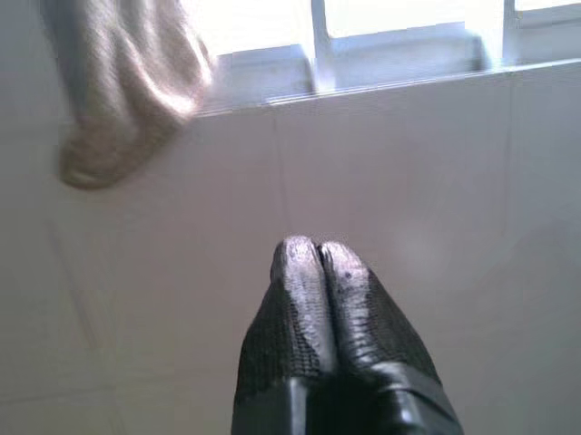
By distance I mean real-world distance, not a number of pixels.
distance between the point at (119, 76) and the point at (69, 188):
8.8 cm.
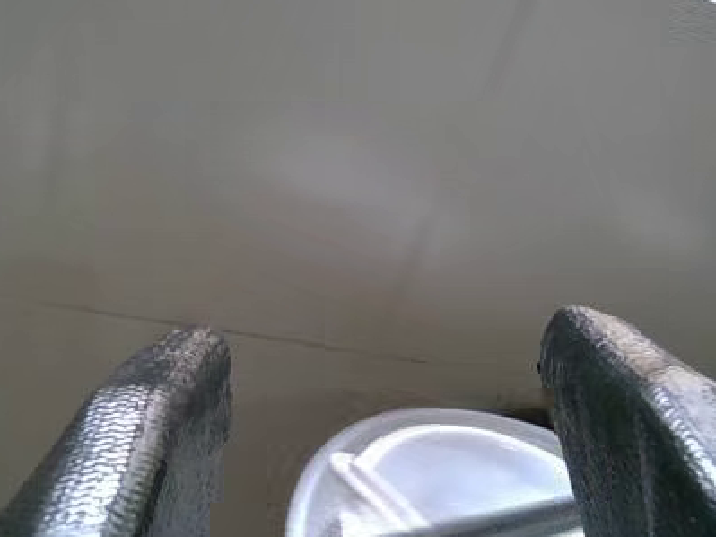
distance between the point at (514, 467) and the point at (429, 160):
15.4 cm.
